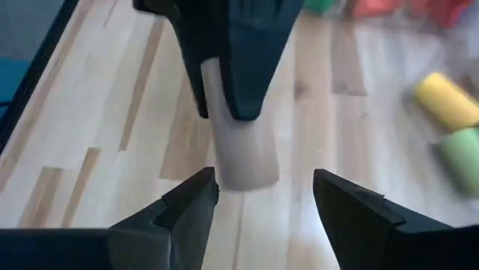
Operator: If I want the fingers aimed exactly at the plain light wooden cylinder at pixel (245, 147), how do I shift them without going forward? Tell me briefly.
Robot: Shift 1.0 cm left and 1.4 cm up.
